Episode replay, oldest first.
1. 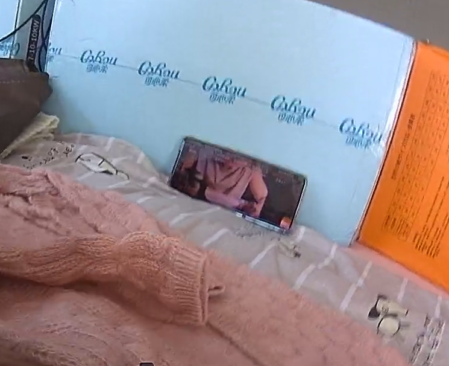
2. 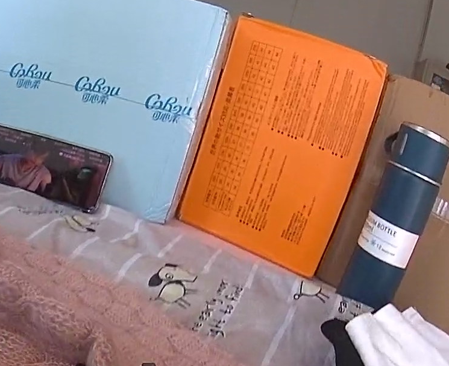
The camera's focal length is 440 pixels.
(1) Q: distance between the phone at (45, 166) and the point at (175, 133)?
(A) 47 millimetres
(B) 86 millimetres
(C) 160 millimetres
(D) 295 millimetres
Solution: (C) 160 millimetres
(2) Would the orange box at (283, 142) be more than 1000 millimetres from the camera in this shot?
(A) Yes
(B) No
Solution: (B) No
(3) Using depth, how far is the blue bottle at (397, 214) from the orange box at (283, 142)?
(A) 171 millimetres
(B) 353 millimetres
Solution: (A) 171 millimetres
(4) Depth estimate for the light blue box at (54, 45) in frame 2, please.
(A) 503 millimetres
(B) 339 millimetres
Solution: (A) 503 millimetres
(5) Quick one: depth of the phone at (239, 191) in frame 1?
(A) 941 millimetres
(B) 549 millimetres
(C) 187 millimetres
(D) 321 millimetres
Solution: (B) 549 millimetres
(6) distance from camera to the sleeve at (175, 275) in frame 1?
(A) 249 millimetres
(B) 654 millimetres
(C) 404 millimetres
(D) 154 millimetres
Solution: (A) 249 millimetres
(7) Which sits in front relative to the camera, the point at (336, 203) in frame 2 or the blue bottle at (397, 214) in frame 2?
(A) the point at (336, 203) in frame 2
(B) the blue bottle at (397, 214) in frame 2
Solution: (B) the blue bottle at (397, 214) in frame 2
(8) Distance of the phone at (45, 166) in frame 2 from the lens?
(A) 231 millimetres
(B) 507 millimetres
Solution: (B) 507 millimetres
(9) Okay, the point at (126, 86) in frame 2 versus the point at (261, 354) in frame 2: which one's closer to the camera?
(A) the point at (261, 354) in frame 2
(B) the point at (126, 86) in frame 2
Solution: (A) the point at (261, 354) in frame 2
